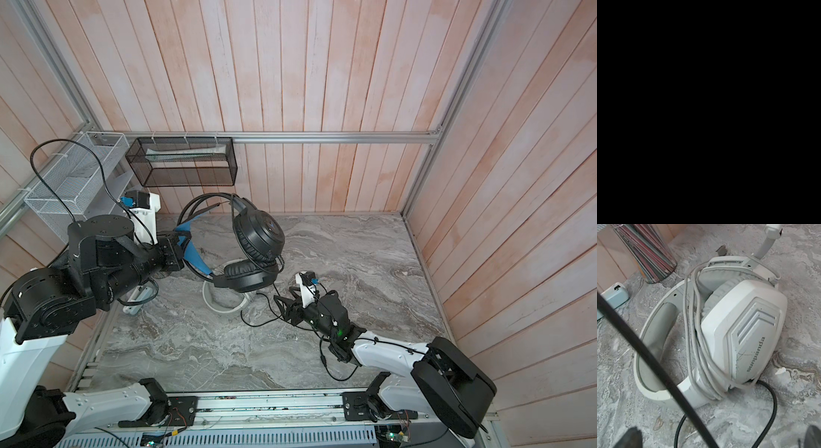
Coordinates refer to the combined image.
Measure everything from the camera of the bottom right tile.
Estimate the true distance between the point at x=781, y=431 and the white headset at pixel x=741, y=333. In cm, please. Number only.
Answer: 9.6
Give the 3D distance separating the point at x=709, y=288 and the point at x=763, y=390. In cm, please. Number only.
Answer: 12.6
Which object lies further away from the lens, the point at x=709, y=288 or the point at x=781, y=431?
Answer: point at x=709, y=288
